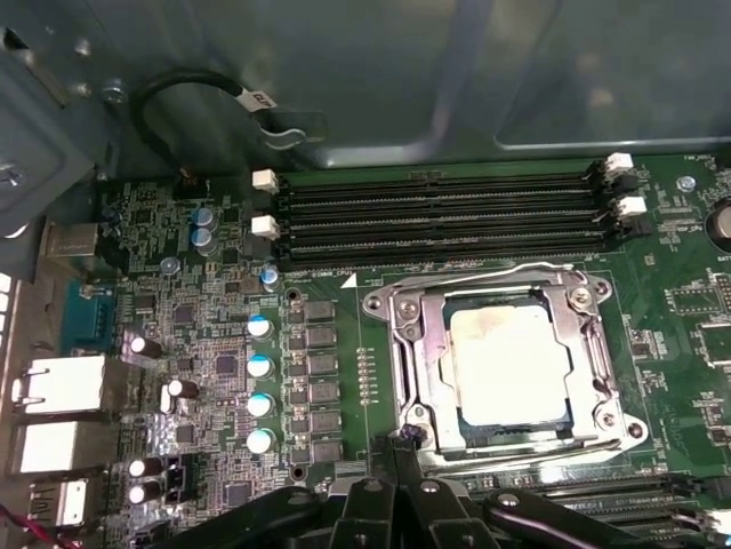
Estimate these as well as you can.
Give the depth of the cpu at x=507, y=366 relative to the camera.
Estimated at 17.0 cm.
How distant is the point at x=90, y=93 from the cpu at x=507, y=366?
approx 17.1 cm
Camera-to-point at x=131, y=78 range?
Maybe 14.5 cm.
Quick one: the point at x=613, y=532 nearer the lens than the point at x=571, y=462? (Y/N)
Y
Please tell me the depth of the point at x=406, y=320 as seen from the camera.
Around 17.7 cm.
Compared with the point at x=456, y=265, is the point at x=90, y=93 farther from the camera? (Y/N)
N
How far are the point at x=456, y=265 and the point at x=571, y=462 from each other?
The distance is about 8.6 cm.
